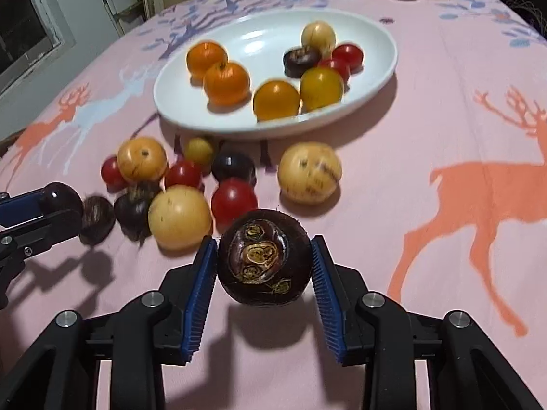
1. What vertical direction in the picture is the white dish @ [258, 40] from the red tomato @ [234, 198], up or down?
up
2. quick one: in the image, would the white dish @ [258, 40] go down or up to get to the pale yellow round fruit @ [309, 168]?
down
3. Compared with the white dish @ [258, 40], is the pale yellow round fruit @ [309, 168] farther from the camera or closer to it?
closer
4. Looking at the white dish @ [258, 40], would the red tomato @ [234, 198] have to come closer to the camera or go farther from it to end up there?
farther
